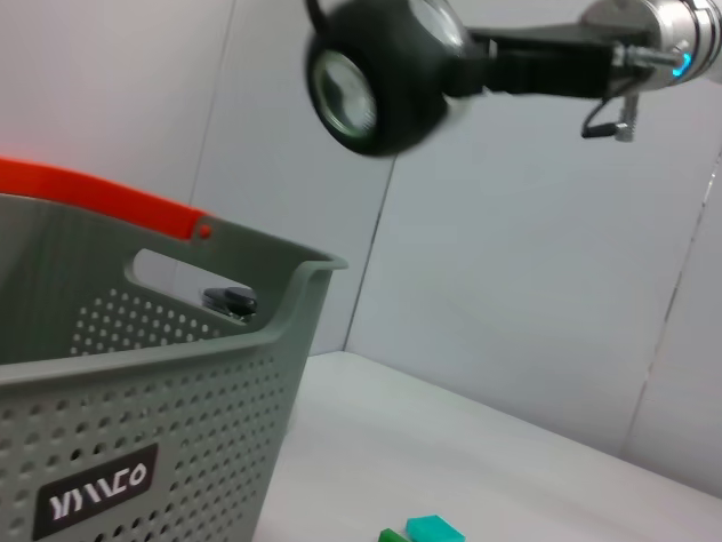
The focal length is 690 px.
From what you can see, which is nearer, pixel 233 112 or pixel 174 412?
pixel 174 412

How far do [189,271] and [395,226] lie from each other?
1.253 ft

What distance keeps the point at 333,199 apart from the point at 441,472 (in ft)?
1.209

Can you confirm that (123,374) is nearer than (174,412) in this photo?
Yes

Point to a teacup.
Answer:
(359, 88)

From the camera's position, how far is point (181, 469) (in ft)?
1.019

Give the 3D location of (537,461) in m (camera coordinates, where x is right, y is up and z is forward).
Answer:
(0.192, -0.207, 0.761)

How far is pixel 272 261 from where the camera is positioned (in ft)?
1.469

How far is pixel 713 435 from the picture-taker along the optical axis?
83.7 centimetres

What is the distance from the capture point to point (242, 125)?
2.218 feet

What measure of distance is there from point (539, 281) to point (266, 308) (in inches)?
21.55

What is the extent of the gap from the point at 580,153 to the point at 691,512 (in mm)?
437

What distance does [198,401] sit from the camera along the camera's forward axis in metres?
0.306

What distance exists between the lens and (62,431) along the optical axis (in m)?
0.240

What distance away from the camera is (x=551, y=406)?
35.71 inches

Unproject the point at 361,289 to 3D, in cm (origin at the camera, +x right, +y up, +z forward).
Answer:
(0.1, -2.7, 100.5)

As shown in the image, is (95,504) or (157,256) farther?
(157,256)

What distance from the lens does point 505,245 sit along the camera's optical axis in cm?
92.8
